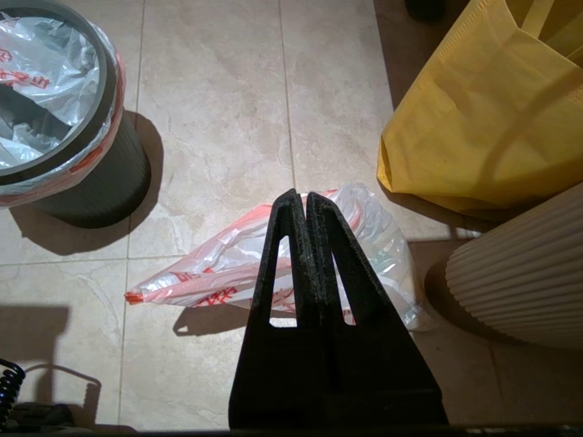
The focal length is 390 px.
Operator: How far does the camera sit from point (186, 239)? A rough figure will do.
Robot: ~69 centimetres
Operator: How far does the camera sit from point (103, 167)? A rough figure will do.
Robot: ~53 centimetres
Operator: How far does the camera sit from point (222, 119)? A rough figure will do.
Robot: ~77 centimetres
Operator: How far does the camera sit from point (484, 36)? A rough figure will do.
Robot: ~44 centimetres
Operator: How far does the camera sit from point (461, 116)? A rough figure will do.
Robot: ~54 centimetres
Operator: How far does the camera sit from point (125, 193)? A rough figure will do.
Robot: ~64 centimetres
